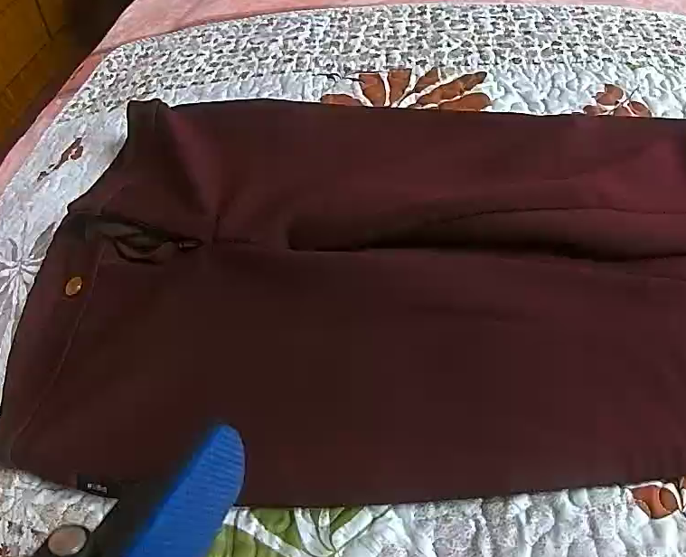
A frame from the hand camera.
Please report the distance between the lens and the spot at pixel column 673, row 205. 35.6 cm
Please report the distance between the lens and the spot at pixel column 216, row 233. 40.7 cm
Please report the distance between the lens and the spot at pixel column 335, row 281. 36.8 cm
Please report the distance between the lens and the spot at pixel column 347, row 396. 32.1 cm
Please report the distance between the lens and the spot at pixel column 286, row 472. 30.1 cm
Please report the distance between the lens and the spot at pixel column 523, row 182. 39.0 cm
